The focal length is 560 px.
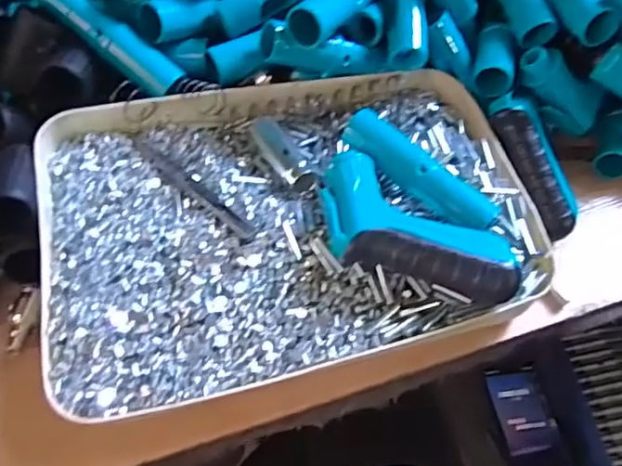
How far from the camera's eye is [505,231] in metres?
0.391

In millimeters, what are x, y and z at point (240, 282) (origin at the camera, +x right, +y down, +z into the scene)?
(-44, 31, 354)

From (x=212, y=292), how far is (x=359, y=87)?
8.44 inches

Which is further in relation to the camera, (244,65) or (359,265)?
(244,65)

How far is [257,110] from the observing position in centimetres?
44.2

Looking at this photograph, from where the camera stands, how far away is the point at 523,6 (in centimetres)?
44.7

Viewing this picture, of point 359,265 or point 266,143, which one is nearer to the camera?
point 359,265

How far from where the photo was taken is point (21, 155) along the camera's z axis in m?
0.382

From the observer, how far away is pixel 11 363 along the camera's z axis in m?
0.367

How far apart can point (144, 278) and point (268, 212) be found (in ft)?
0.298

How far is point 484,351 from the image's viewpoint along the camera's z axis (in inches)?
15.48

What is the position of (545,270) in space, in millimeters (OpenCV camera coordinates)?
(156, 25, 376)

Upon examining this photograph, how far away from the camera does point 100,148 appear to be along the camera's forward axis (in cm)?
41.3

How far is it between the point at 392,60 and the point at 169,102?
0.171 meters

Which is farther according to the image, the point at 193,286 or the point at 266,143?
the point at 266,143

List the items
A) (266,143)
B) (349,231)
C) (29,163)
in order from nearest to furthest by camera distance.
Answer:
1. (349,231)
2. (29,163)
3. (266,143)

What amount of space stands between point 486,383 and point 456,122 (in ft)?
1.266

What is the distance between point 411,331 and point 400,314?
13 mm

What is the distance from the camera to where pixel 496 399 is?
2.260 feet

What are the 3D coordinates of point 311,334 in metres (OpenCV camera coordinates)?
(0.000, 0.061, 0.340)

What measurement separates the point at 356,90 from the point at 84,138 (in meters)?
0.214

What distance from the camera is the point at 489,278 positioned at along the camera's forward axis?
329 mm

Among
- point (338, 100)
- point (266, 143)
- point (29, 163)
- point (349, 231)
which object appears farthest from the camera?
point (338, 100)
